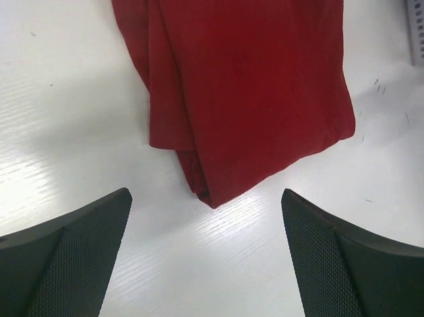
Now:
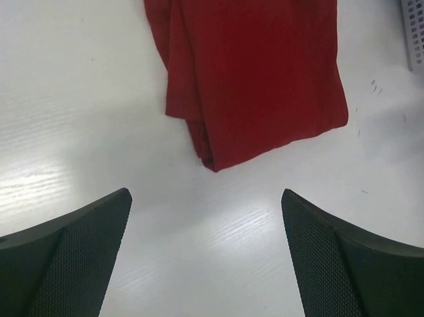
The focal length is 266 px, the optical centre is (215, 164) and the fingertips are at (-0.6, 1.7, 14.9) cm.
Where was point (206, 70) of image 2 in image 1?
[197, 91]
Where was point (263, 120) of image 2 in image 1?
[265, 143]
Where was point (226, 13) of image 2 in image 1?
[217, 18]
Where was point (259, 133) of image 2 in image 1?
[261, 158]
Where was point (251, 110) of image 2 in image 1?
[251, 133]
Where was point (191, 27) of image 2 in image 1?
[175, 39]
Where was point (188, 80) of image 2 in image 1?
[175, 103]
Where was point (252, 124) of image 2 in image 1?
[253, 149]
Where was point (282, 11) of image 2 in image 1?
[284, 12]
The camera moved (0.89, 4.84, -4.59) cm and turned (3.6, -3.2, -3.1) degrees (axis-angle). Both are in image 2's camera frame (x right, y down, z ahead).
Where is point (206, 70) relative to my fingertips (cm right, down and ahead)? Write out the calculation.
Match in image 1: (197, 91)
Lens distortion: small
Without the rotation = (197, 91) rotated by (-3.6, 3.2, 3.1) degrees = (215, 108)
Parallax in y = 108 - 70 = 38 px
Pixels from centre = 108 - 164 = -56 px
Depth = (focal length * move down - pixels from centre * move ahead) / parallax = (266 * 4.84 - (-56) * (-4.59)) / 38 = (1287.44 - 257.04) / 38 = 1030.4 / 38 = 27.1 cm
Right of the camera = (x - centre x) * depth / focal length = (206 - 215) * 27.1 / 266 = -0.9 cm
Down from the camera = (y - centre y) * depth / focal length = (70 - 164) * 27.1 / 266 = -9.6 cm
From the fingertips = (right, down, depth) - fingertips = (-0.9, -9.6, 27.1) - (-0.6, 1.7, 14.9) = (-0.3, -11.3, 12.2) cm
Between the fingers? no
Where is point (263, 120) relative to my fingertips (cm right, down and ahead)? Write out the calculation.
Match in image 1: (265, 143)
Lens distortion: small
Without the rotation = (265, 143) rotated by (-3.6, 3.2, 3.1) degrees = (281, 163)
Parallax in y = 163 - 120 = 43 px
Pixels from centre = 163 - 164 = -1 px
Depth = (focal length * move down - pixels from centre * move ahead) / parallax = (266 * 4.84 - (-1) * (-4.59)) / 43 = (1287.44 - 4.59) / 43 = 1282.85 / 43 = 29.8 cm
Right of the camera = (x - centre x) * depth / focal length = (263 - 215) * 29.8 / 266 = 5.4 cm
Down from the camera = (y - centre y) * depth / focal length = (120 - 164) * 29.8 / 266 = -4.9 cm
From the fingertips = (right, down, depth) - fingertips = (5.4, -4.9, 29.8) - (-0.6, 1.7, 14.9) = (6.0, -6.6, 14.9) cm
Between the fingers? no
